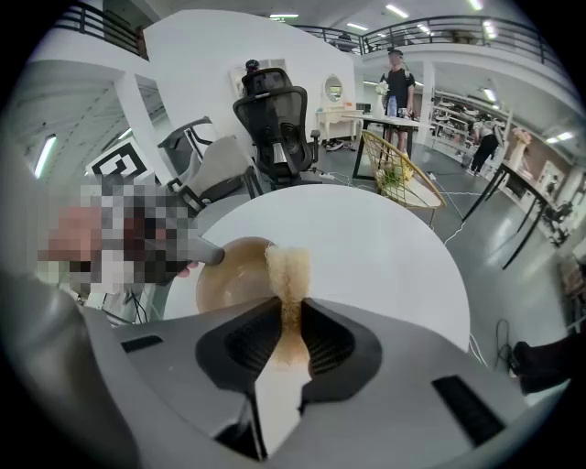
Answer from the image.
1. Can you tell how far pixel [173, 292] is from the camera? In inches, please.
7.7 inches
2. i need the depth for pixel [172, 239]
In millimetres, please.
117 millimetres
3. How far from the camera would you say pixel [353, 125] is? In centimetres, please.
270.4 centimetres
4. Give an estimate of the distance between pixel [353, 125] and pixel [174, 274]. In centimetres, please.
403.1 centimetres
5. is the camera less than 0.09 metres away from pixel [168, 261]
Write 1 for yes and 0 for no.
0
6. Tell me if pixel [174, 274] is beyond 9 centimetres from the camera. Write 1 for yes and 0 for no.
1
